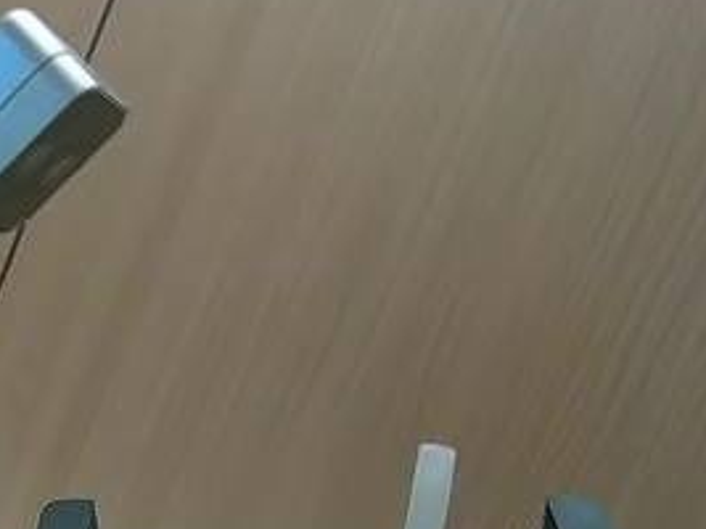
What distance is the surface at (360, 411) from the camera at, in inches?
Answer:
around 24.8 inches
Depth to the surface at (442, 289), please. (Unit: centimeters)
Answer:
around 61.7 centimeters
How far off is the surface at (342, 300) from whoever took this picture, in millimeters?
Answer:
around 659 millimeters
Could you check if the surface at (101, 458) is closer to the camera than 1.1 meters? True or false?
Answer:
true
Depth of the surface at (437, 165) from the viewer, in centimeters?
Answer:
around 64.1 centimeters
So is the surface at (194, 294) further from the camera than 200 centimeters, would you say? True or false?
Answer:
false
